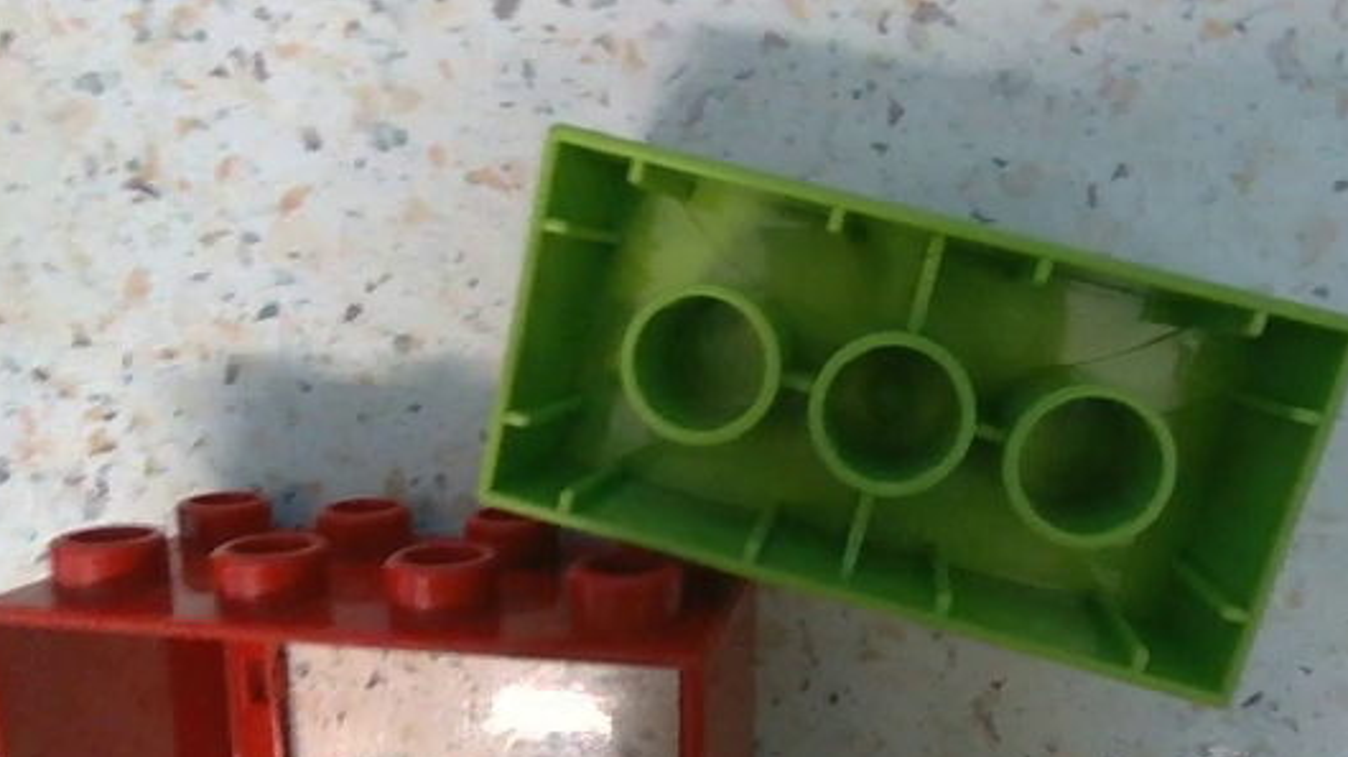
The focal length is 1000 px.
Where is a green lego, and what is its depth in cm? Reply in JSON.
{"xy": [1086, 477], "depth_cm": 9.2}
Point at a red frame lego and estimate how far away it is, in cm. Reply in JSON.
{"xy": [128, 671], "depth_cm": 9.9}
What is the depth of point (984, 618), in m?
0.084
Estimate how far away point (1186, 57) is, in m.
0.091
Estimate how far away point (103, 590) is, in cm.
8.5
